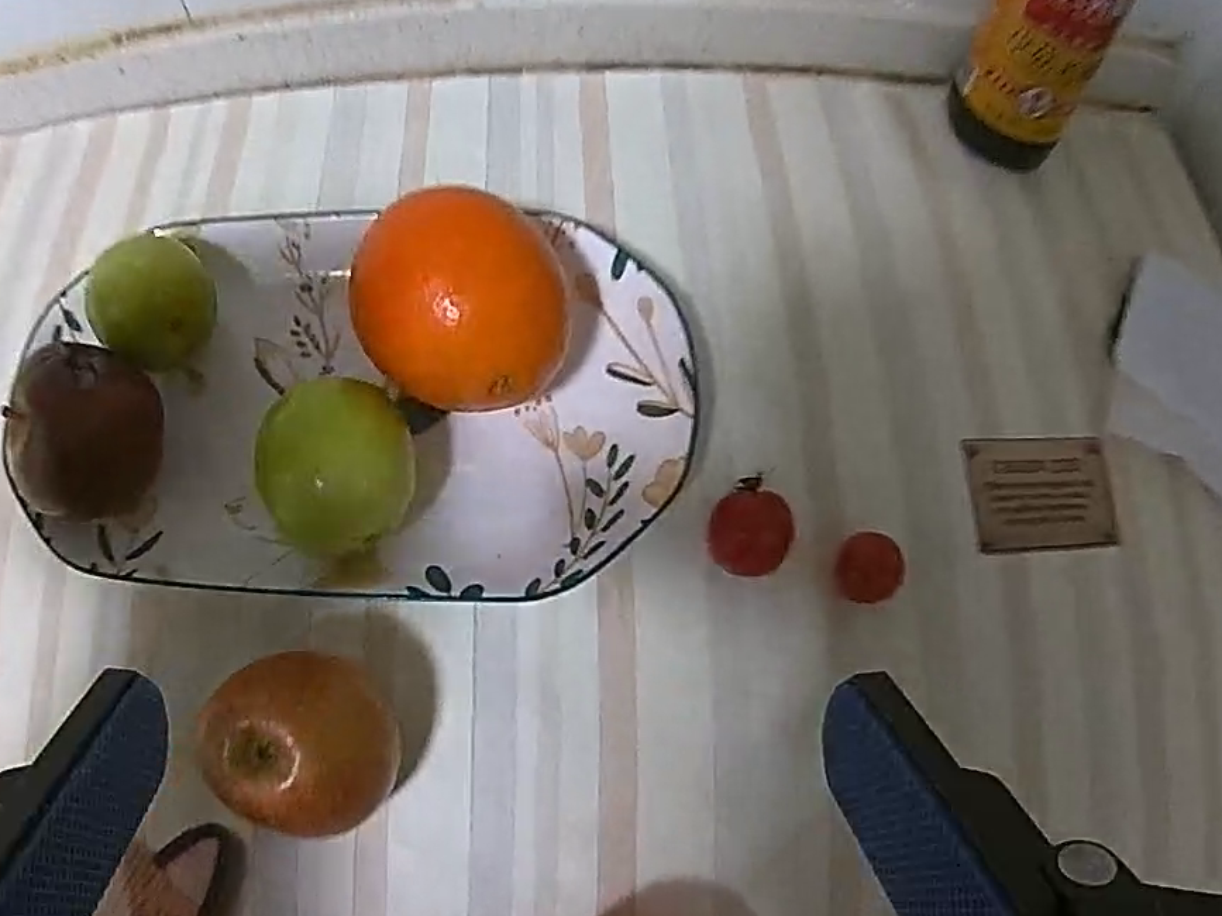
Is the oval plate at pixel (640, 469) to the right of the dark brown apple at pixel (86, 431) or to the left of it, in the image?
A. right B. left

A

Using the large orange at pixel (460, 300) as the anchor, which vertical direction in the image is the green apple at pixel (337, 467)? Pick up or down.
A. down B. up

A

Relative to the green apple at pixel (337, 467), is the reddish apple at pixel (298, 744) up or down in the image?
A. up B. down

B

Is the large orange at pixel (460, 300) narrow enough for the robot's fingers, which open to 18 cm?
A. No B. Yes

B

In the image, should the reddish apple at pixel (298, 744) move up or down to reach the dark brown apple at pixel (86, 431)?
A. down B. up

B

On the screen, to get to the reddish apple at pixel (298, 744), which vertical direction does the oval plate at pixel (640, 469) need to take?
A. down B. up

A

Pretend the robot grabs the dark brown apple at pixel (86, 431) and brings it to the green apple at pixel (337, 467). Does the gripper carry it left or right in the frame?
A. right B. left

A

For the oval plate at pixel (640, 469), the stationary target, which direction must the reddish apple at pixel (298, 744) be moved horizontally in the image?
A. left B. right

B

